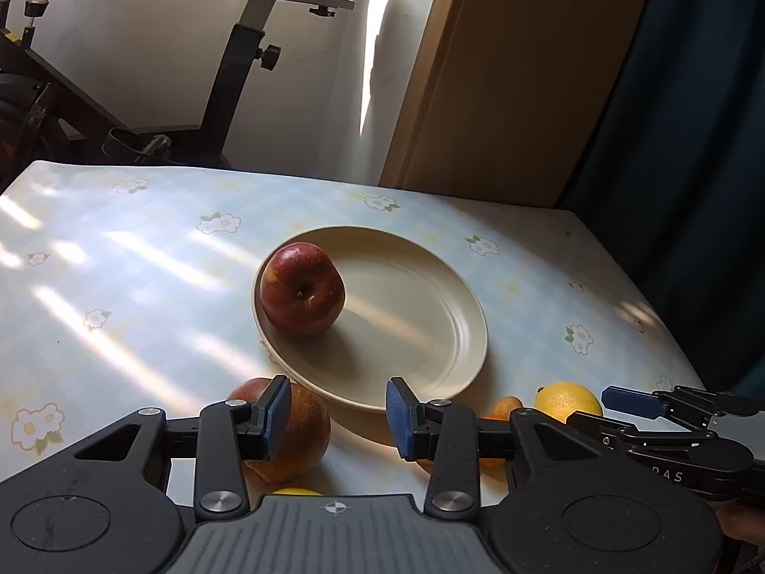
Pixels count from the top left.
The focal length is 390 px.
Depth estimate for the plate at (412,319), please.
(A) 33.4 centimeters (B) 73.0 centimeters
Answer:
(A) 33.4 centimeters
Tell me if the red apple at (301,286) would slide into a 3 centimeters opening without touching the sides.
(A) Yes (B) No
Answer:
(B) No
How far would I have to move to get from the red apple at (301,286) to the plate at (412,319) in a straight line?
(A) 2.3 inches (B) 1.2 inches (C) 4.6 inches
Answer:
(C) 4.6 inches
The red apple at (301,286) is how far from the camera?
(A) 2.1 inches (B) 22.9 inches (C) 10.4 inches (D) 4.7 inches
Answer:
(C) 10.4 inches
